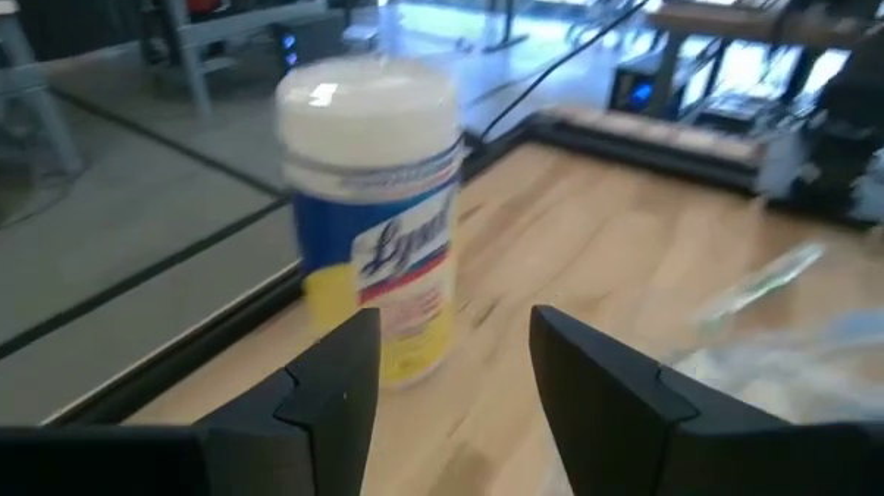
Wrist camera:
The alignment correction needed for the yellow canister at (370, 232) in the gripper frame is 37 millimeters left and 34 millimeters down.
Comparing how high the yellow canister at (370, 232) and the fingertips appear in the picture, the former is higher.
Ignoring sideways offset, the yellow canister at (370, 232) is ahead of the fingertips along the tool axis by 155 millimeters.
